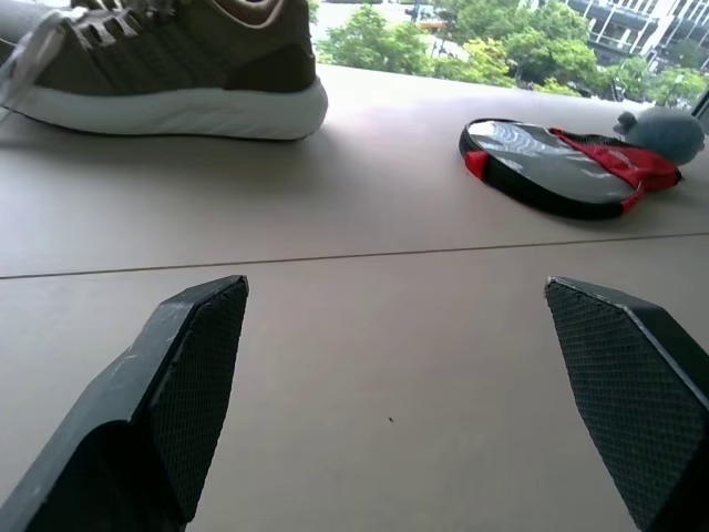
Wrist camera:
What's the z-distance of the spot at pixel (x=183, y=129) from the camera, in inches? approximately 11.8 in
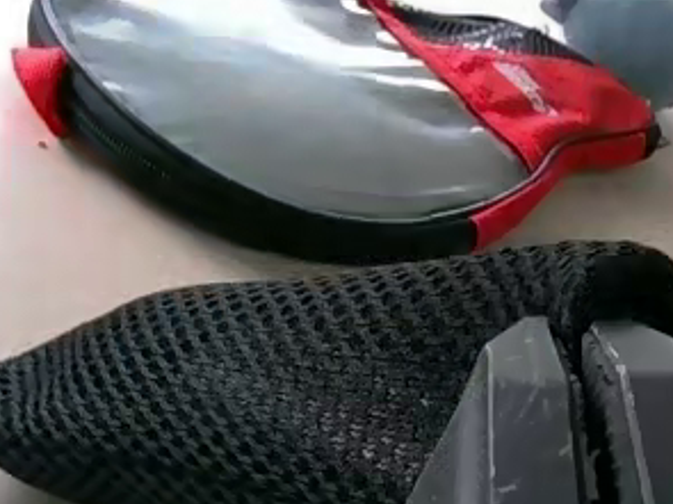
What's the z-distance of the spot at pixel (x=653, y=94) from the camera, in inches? approximately 18.4 in
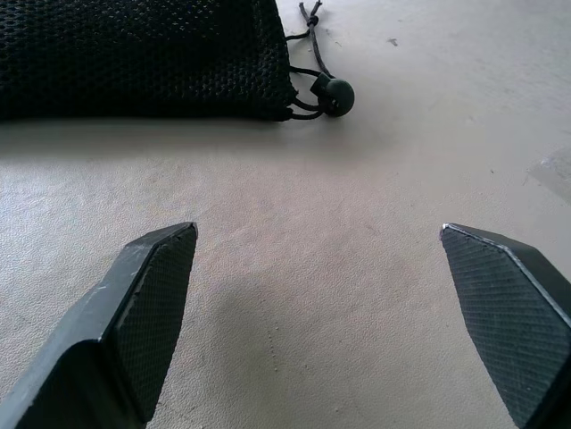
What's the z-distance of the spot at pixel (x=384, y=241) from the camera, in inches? approximately 5.3 in
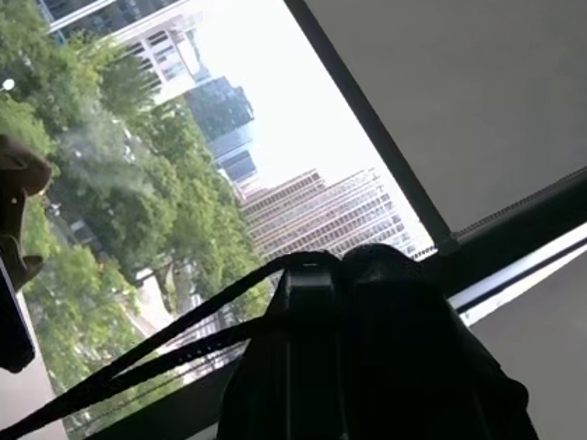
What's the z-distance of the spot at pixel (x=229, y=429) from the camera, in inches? approximately 2.5 in
